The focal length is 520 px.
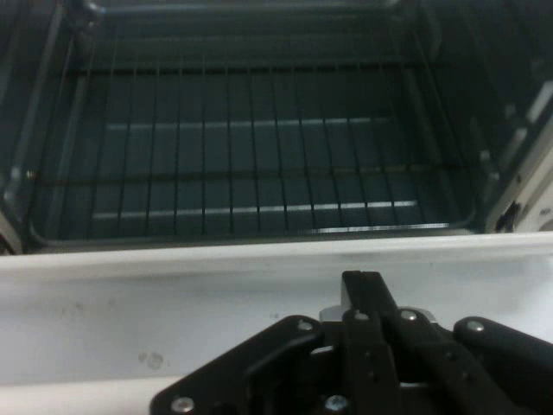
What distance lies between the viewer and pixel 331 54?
0.58m

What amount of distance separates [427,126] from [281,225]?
182 millimetres

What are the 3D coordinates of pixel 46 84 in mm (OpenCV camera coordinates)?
(-216, -115, 495)

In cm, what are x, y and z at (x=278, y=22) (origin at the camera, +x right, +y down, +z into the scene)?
(0.2, -20.9, 59.6)

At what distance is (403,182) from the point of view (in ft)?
1.59

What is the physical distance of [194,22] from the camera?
0.59 metres

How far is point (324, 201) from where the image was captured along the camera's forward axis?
47.3 centimetres

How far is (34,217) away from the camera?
1.441 ft

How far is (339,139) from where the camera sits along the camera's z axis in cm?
51.3

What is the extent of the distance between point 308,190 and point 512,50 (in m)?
0.20

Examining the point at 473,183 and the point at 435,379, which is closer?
the point at 435,379

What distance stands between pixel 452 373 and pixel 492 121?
355 mm

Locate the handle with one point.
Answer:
(78,399)

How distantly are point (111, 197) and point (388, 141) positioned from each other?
0.874ft

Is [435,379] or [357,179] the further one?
[357,179]

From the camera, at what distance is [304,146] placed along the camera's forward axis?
508 millimetres

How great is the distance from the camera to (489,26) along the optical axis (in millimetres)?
425

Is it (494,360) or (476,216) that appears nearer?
(494,360)
